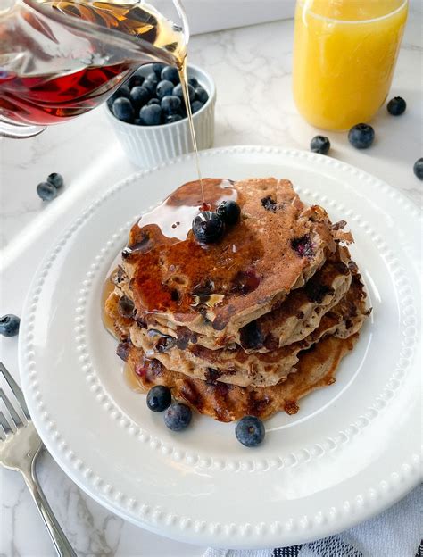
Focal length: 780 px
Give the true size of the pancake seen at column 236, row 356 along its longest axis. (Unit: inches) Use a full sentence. The physical length of the pancake seen at column 236, row 356 comes to roughly 5.4 inches.
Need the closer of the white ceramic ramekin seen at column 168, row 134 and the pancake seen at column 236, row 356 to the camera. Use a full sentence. Out of the white ceramic ramekin seen at column 168, row 134 and the pancake seen at column 236, row 356, closest to the camera is the pancake.
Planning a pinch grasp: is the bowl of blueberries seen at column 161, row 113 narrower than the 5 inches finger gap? yes
